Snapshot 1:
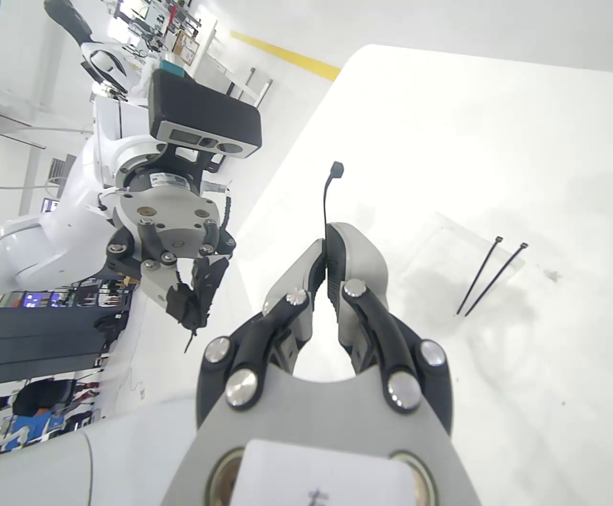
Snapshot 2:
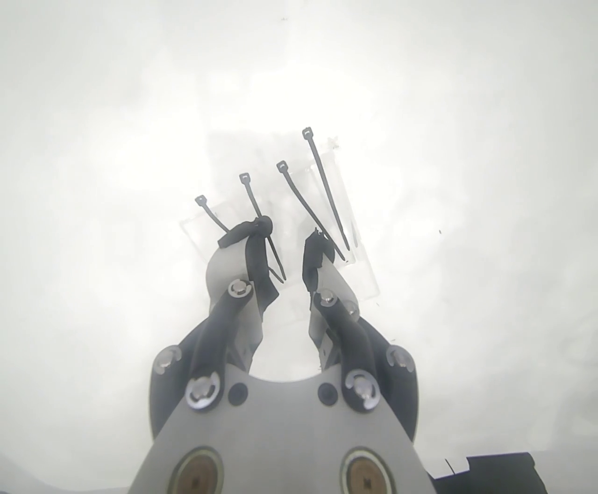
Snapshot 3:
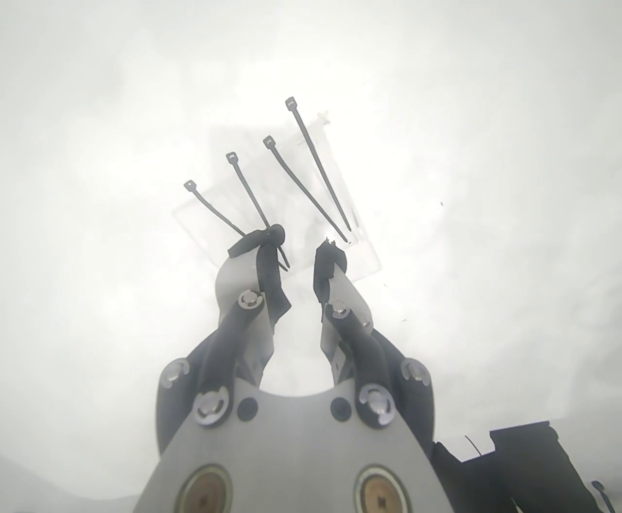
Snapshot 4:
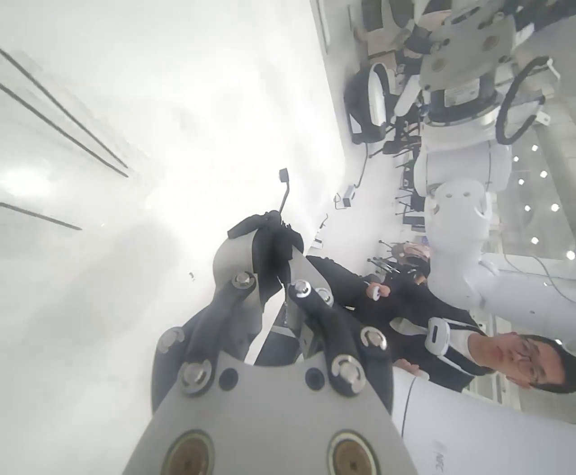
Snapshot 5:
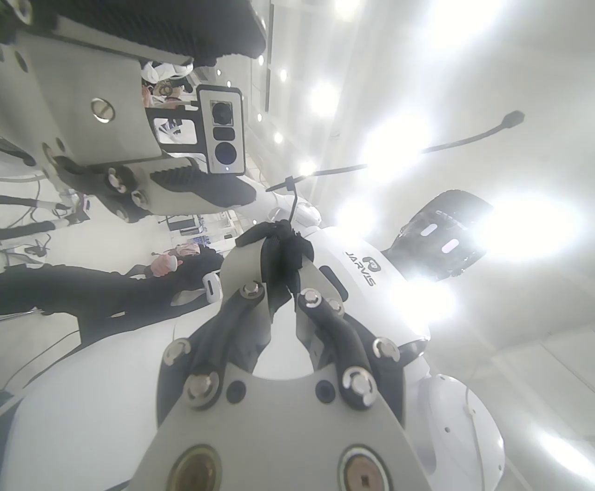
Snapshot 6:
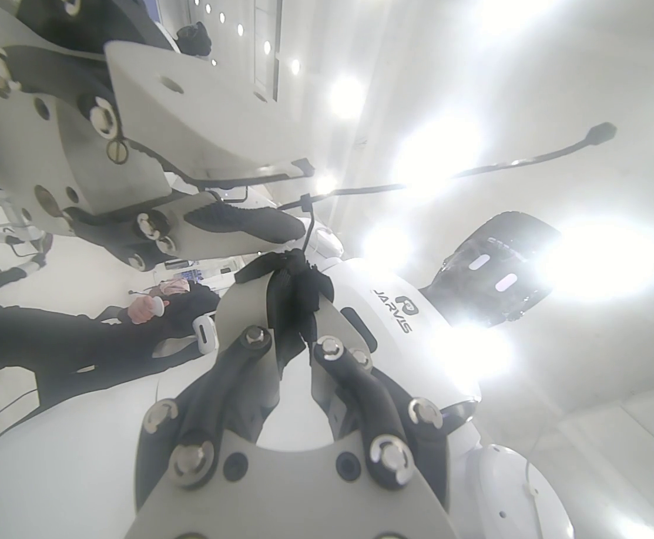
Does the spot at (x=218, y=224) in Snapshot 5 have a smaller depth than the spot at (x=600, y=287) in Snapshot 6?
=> No.
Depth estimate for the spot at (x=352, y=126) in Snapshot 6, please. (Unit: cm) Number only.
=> 460
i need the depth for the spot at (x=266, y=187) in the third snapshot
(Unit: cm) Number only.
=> 16
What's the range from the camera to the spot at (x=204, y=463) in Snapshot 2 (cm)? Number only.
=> 5
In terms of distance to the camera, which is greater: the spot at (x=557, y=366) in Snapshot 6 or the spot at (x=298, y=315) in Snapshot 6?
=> spot at (x=557, y=366) in Snapshot 6
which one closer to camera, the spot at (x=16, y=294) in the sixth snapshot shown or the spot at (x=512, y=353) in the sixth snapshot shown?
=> spot at (x=16, y=294) in the sixth snapshot shown
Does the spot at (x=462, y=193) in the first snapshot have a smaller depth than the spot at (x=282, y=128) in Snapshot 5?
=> Yes.
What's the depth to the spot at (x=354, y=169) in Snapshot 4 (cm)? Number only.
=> 250
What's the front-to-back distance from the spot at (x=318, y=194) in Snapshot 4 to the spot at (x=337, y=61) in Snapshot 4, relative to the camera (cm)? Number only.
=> 138
